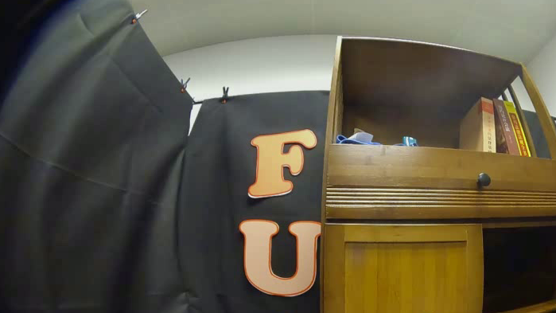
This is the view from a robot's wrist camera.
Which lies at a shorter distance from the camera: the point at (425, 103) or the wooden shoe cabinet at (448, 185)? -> The wooden shoe cabinet at (448, 185).
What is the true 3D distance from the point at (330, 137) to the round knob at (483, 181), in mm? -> Around 308 millimeters.
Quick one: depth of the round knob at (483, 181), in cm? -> Around 33.8 centimeters.
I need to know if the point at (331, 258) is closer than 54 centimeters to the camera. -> Yes.
